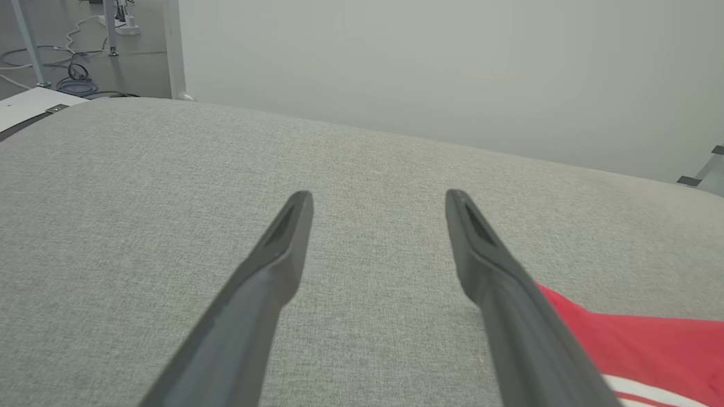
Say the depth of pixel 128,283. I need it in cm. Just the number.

21.5

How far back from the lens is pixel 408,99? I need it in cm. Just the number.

66.1

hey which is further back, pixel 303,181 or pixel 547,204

pixel 547,204

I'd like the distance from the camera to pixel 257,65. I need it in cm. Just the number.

62.4

